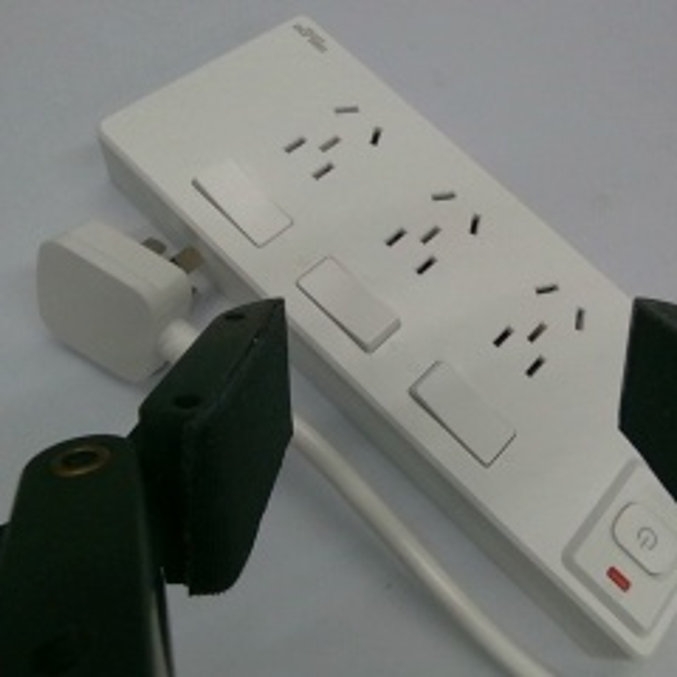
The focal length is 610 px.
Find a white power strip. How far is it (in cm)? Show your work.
Pixel: (277, 162)
Opposite edges: (349, 416), (541, 221)
Size in the image = sqrt((541 - 349)^2 + (416 - 221)^2) = 274 px
True size: about 8.7 cm
Distance = focal length * true size / size in the image = 610 * 8.7 / 274 = 19.4 cm
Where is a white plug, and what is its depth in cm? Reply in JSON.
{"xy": [117, 291], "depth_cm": 15.1}
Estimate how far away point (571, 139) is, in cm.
24.9
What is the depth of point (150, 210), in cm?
18.7
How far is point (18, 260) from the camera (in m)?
0.183
